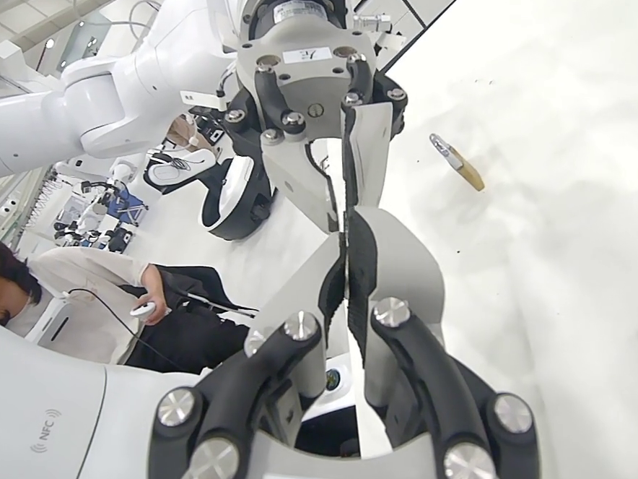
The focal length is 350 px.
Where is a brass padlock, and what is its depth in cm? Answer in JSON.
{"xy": [459, 163], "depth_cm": 30.3}
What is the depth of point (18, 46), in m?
3.807
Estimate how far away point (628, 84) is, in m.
0.249
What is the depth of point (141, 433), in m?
0.360
